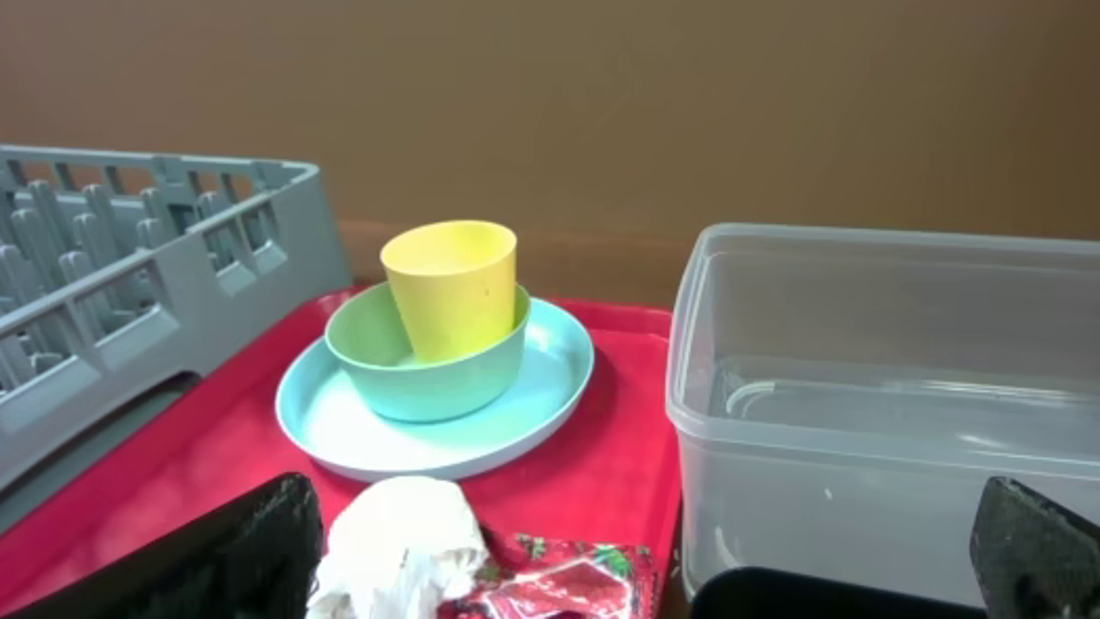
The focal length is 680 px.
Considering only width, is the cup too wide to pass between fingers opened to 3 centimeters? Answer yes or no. Yes.
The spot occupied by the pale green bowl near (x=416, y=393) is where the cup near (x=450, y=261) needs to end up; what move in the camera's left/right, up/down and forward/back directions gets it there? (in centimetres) 0.7 centimeters to the left, then 7.0 centimeters down, then 3.7 centimeters back.
